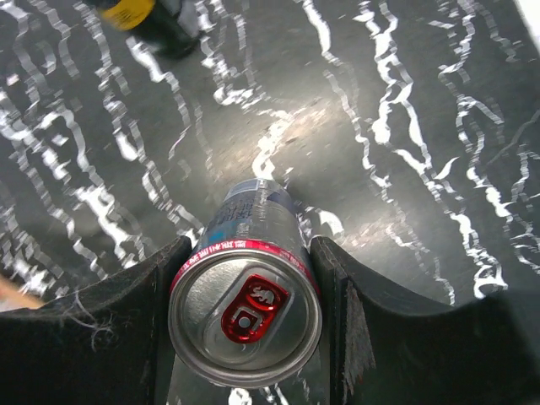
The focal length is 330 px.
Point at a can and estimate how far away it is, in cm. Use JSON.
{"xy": [246, 318], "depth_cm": 10.8}
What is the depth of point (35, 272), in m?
0.317
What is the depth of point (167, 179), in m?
0.299
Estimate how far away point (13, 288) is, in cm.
31.9
